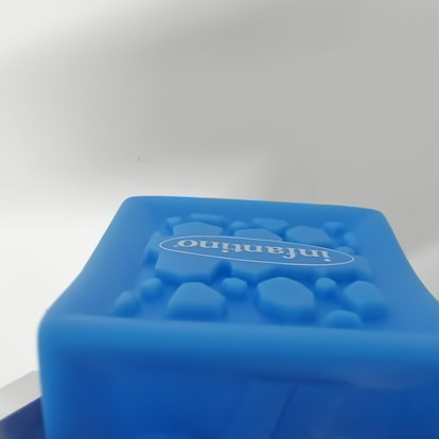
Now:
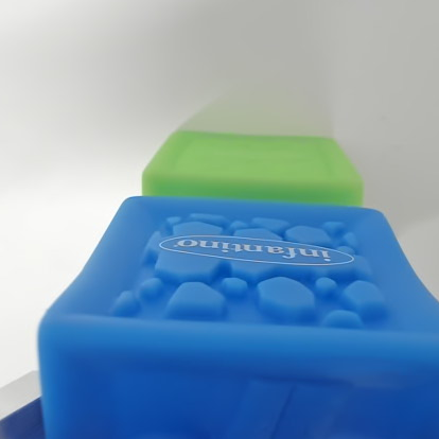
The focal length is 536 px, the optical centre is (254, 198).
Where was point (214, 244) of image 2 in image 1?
moved
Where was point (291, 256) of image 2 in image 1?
moved
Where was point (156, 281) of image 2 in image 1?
on the gripper
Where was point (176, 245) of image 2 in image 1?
moved
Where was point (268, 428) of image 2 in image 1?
moved
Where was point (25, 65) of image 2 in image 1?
out of view
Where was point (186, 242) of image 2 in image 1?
moved
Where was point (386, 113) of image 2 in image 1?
out of view
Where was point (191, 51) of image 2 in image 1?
out of view
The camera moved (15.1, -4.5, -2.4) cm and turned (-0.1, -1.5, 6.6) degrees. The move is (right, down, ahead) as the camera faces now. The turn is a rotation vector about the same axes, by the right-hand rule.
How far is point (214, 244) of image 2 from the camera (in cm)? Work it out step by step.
In image 1: it moved, so can't triangulate
Depth by eye ~ 9.1 cm
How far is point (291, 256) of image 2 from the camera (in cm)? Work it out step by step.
In image 1: it moved, so can't triangulate
Depth by eye ~ 8.9 cm
